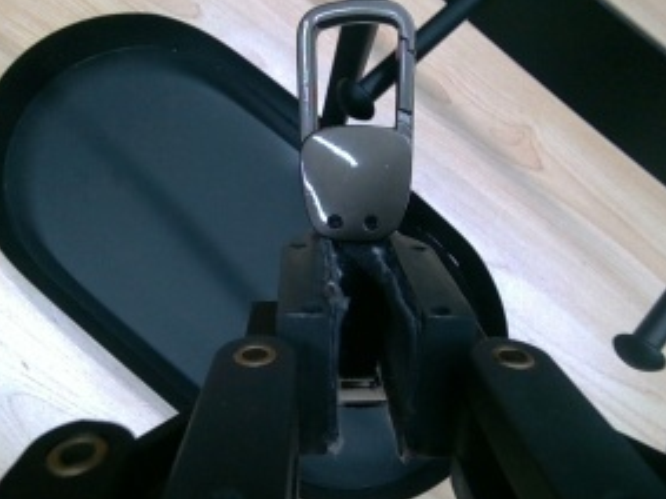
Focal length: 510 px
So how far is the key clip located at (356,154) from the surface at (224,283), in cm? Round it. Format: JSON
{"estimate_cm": 19}
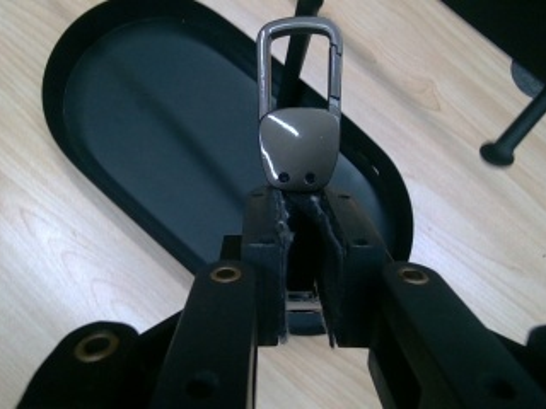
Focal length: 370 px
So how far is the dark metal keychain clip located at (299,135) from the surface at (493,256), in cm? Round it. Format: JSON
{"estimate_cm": 26}
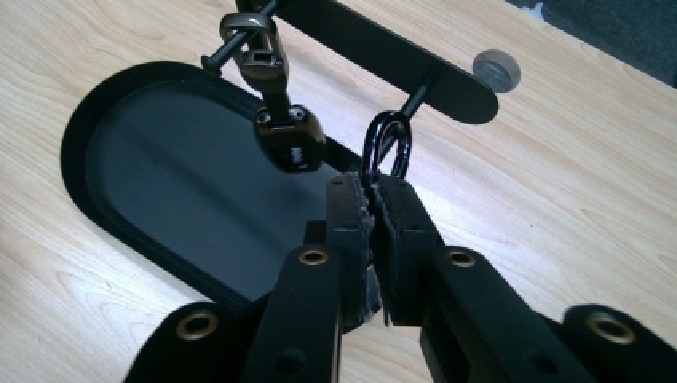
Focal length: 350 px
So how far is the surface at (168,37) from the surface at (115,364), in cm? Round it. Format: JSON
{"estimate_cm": 29}
